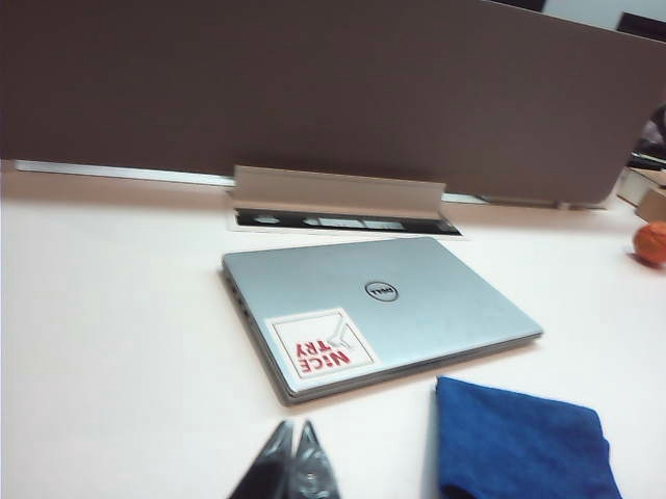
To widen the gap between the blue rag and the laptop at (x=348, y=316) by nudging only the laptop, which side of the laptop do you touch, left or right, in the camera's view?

right

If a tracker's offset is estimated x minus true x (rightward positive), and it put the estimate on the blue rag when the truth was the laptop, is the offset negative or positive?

positive

